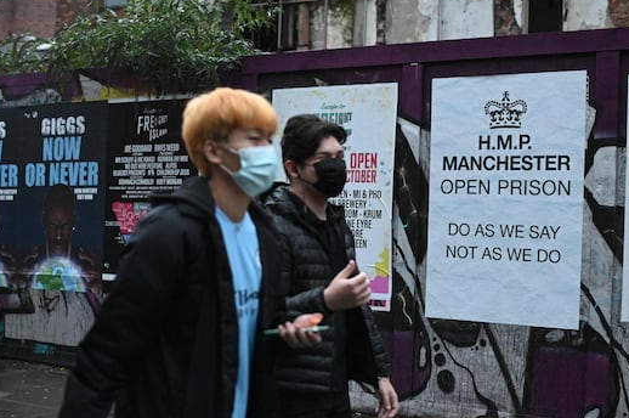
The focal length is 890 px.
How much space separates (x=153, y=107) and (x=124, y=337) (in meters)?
6.32

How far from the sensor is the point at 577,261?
643cm

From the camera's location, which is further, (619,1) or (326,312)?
(619,1)

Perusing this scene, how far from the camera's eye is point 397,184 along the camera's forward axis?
7.26 metres

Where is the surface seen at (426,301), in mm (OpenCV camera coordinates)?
(893, 739, 7051)

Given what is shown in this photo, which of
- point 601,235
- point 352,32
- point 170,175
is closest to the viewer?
point 601,235

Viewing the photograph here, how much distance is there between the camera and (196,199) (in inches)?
106

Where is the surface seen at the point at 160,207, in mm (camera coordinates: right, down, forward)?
(-466, -5, 2724)

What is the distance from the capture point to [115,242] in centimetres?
878

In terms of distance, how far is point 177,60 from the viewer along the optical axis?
8.39m

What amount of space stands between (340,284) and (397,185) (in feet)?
13.7

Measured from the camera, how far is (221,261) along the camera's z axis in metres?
2.68

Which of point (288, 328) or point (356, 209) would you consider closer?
point (288, 328)

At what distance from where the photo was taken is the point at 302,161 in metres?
3.72

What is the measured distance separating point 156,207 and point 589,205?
441cm

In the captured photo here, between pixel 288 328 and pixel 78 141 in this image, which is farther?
pixel 78 141

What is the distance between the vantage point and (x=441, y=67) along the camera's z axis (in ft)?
23.3

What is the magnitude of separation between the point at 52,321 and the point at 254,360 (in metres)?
6.83

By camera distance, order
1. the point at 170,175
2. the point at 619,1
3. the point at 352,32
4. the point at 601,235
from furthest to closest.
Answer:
1. the point at 352,32
2. the point at 619,1
3. the point at 170,175
4. the point at 601,235

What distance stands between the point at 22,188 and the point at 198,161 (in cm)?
728

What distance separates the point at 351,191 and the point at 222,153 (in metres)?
4.68

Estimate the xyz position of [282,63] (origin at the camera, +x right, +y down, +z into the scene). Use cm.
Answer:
(-28, -128, 789)

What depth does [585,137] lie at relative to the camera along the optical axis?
21.2 ft
